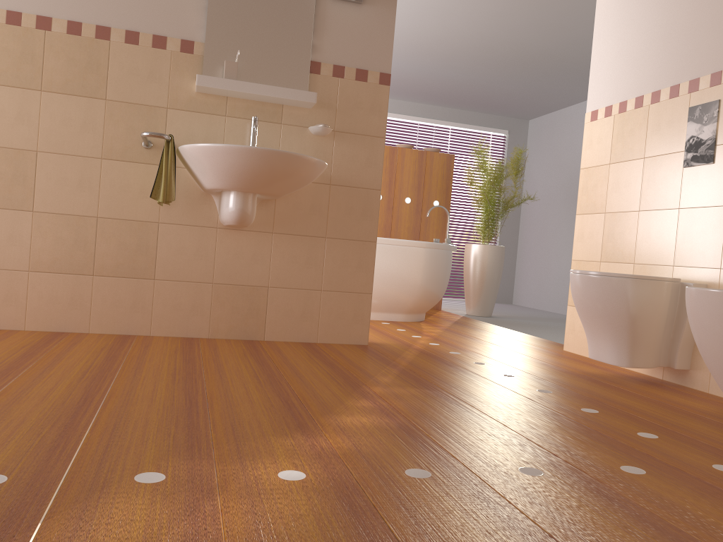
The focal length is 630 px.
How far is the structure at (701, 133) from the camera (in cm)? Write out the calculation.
Opposite edges: (704, 103), (698, 165)
Actual span ≈ 28.1 cm
Apparent span = sqrt((704 - 698)^2 + (165 - 103)^2) = 62 px
Distance from the camera = focal length * actual span / apparent span = 630 * 28.1 / 62 = 285.5 cm
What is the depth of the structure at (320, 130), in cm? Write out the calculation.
Opposite edges: (308, 130), (332, 130)
Actual span ≈ 11.5 cm
Apparent span = 332 - 308 = 24 px
Distance from the camera = focal length * actual span / apparent span = 630 * 11.5 / 24 = 301.9 cm
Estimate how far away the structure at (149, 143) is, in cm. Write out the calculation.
Opposite edges: (141, 136), (171, 136)
Actual span ≈ 13.5 cm
Apparent span = 171 - 141 = 30 px
Distance from the camera = focal length * actual span / apparent span = 630 * 13.5 / 30 = 283.5 cm
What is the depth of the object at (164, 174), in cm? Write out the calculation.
Opposite edges: (173, 135), (155, 200)
Actual span ≈ 29.5 cm
Apparent span = sqrt((173 - 155)^2 + (200 - 135)^2) = 67 px
Distance from the camera = focal length * actual span / apparent span = 630 * 29.5 / 67 = 277.4 cm
